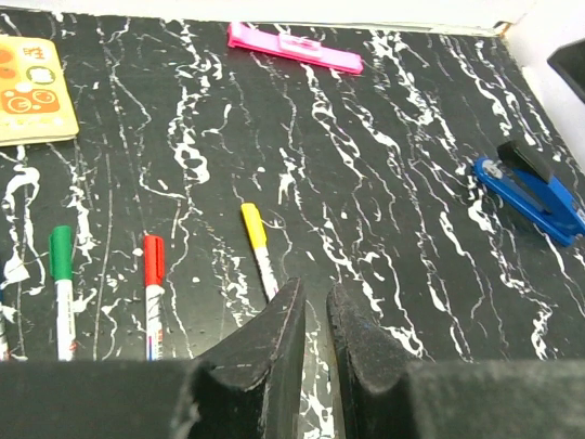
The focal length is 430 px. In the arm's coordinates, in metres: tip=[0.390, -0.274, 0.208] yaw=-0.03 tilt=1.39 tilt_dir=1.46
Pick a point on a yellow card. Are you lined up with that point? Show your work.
Yellow card: pixel (18, 88)
Going straight down, the gripper lands at: (216, 381)
Error right in the picture ≈ -0.186 m
Error up in the picture ≈ 0.210 m
Picture right, in the arm's axes = (cos(yaw), sin(yaw)) = (cos(-0.03), sin(-0.03)) = (1.000, -0.030)
Picture up, in the arm's axes = (-sin(yaw), cos(yaw)) = (0.030, 1.000)
Move = error right * picture right + error up * picture up = -0.186 * (1.000, -0.030) + 0.210 * (0.030, 1.000) = (-0.180, 0.216) m
Goal = tip + move = (0.390, -0.274) + (-0.180, 0.216) = (0.210, -0.058) m
Length of the move = sqrt((-0.180)^2 + 0.216^2) = 0.281 m
Lined up (within 0.02 m)? 0.281 >= 0.02, so no
